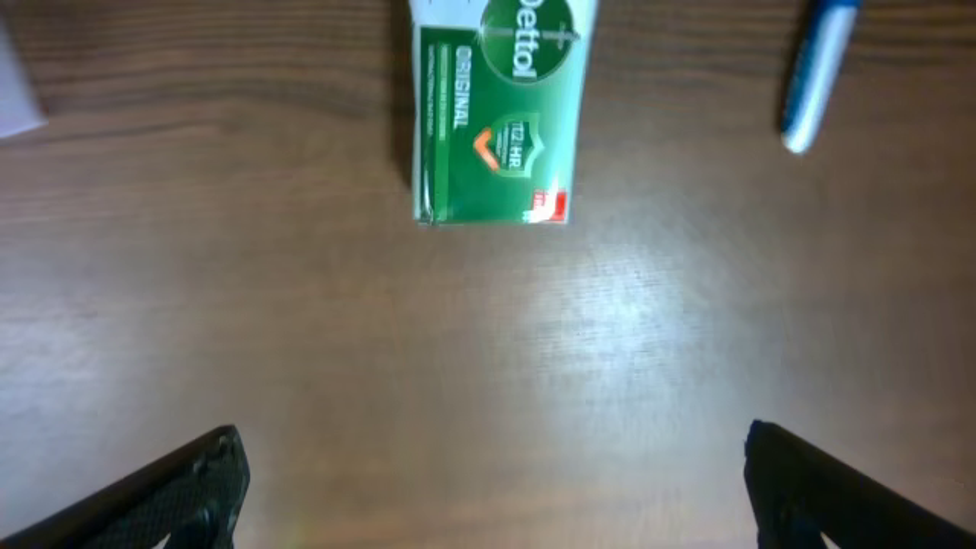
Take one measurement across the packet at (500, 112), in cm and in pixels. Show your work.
Physical size ≈ 5.1 cm
Opposite edges: (417, 112), (578, 112)
Apparent size = 578 - 417 = 161 px
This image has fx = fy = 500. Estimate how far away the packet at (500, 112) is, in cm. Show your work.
Distance = focal length * physical size / apparent size = 500 * 5.1 / 161 = 15.8 cm
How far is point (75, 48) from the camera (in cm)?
16.3
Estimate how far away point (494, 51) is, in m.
0.147
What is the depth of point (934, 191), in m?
0.212
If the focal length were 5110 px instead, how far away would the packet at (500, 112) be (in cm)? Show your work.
Distance = focal length * physical size / apparent size = 5110 * 5.1 / 161 = 161.9 cm
